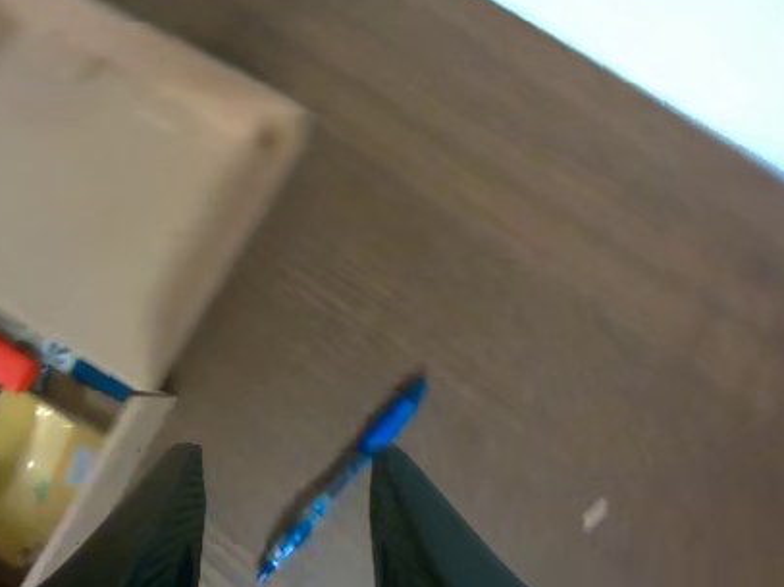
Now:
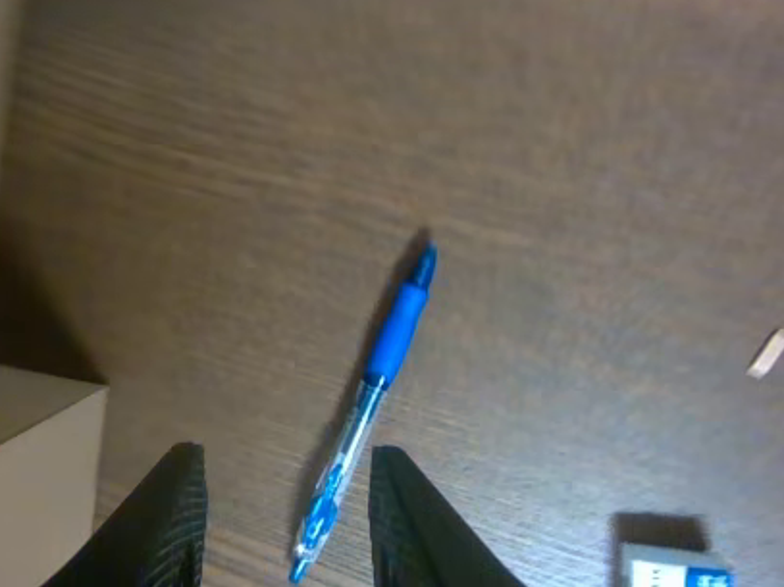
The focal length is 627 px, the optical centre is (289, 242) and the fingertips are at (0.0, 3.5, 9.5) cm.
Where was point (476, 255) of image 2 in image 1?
[446, 398]
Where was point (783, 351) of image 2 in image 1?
[602, 514]
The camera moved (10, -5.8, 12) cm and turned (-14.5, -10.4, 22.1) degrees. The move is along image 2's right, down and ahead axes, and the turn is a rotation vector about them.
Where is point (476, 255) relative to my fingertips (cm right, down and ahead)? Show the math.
In image 1: (446, 398)
Lens distortion: small
Without the rotation = (446, 398) rotated by (14.5, 10.4, -22.1) degrees = (588, 149)
Shift in x = 588 - 476 = 112 px
Pixels from centre = 588 - 289 = 299 px
Depth = (focal length * move right - pixels from centre * move ahead) / shift = (627 * 10 - 299 * 12) / 112 = (6270 - 3588) / 112 = 2682 / 112 = 23.9 cm
Right of the camera = (x - centre x) * depth / focal length = (476 - 289) * 23.9 / 627 = 7.1 cm
Down from the camera = (y - centre y) * depth / focal length = (255 - 242) * 23.9 / 627 = 0.5 cm
Offset = (right, down, depth) - fingertips = (7.1, 0.5, 23.9) - (0.0, 3.5, 9.5) = (7.1, -3.0, 14.4) cm
Would closing now pinch that exact spot? no
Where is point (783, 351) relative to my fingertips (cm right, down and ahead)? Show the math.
In image 1: (602, 514)
Lens distortion: small
Without the rotation = (602, 514) rotated by (14.5, 10.4, -22.1) degrees = (794, 200)
Shift in y = 200 - 351 = -151 px
Pixels from centre = 200 - 242 = -42 px
Depth = (focal length * move down - pixels from centre * move ahead) / shift = (627 * (-5.8) - (-42) * 12) / (-151) = (-3636.6 - (-504)) / (-151) = -3132.6 / (-151) = 20.7 cm
Right of the camera: about 16.5 cm
Down from the camera: about 3.7 cm
Offset = (right, down, depth) - fingertips = (16.5, 3.7, 20.7) - (0.0, 3.5, 9.5) = (16.5, 0.2, 11.2) cm
Would closing now pinch that exact spot? no
